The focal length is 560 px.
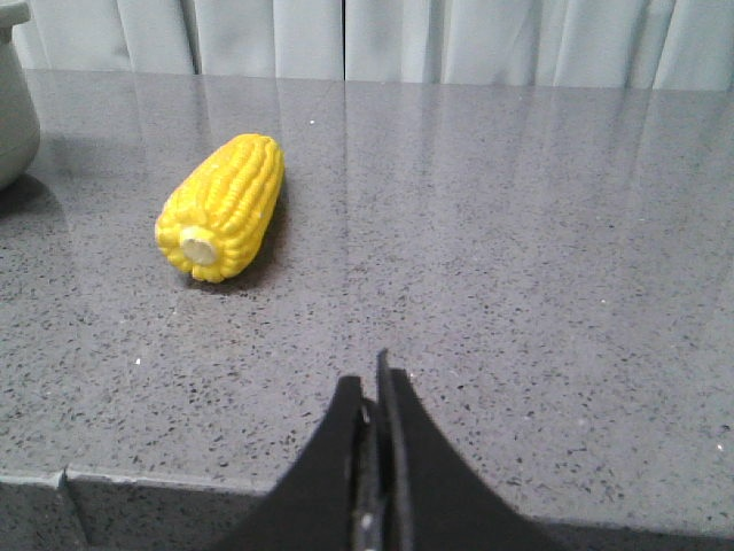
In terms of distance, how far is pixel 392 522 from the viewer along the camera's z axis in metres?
0.079

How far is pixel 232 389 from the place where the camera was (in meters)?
0.226

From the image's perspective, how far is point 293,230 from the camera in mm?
350

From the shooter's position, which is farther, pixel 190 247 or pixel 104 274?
pixel 104 274

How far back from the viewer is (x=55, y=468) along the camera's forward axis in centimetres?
19.2

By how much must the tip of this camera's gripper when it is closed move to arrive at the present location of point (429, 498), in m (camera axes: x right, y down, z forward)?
(0.005, -0.002, -0.045)

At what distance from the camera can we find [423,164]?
457 millimetres

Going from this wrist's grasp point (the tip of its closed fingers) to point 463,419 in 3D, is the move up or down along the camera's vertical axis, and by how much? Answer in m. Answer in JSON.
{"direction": "down", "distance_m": 0.027}

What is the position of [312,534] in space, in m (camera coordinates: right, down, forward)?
(-0.006, 0.031, 0.064)

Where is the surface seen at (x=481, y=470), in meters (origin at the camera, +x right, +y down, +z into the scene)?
(0.040, 0.071, 0.193)

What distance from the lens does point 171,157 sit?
18.26 inches

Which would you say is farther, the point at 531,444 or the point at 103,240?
the point at 103,240

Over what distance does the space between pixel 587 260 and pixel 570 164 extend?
16.6 centimetres

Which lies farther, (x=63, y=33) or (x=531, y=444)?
(x=63, y=33)

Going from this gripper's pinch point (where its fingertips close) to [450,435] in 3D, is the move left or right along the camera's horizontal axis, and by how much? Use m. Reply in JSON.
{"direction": "right", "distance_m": 0.029}

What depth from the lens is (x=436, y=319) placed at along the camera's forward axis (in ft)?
0.882

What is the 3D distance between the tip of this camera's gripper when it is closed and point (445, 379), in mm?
121

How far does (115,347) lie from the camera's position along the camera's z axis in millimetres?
248

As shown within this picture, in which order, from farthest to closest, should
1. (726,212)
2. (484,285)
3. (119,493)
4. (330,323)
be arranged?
1. (726,212)
2. (484,285)
3. (330,323)
4. (119,493)

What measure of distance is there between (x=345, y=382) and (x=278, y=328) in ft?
0.512

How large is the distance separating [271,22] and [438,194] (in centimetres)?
43.5

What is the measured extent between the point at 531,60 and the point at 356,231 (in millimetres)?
473

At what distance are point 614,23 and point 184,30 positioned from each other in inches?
20.81

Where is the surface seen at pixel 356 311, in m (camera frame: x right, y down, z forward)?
(-0.004, 0.024, 0.274)

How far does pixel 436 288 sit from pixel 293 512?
0.229 metres

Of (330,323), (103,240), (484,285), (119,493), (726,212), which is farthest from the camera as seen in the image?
(726,212)

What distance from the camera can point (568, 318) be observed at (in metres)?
0.271
